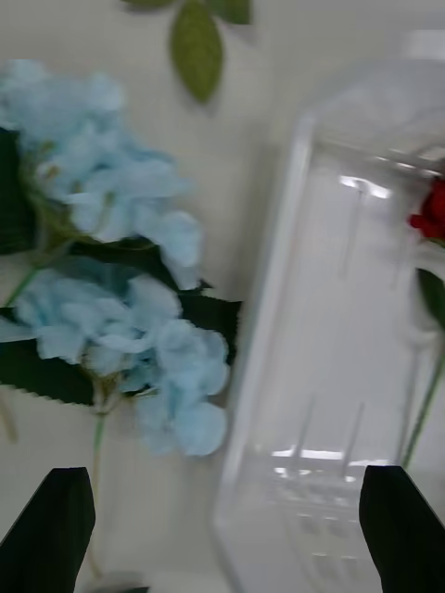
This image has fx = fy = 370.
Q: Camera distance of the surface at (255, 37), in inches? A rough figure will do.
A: About 11 in from the camera.
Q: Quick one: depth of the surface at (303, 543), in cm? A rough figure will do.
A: It's roughly 30 cm from the lens.
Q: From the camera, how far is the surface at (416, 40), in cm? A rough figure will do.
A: The camera is 19 cm from the surface at (416, 40).
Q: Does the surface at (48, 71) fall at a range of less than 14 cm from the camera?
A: no
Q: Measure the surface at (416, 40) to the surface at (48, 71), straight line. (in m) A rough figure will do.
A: 0.25 m
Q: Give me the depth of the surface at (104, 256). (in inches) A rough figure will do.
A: It's 8 in away.
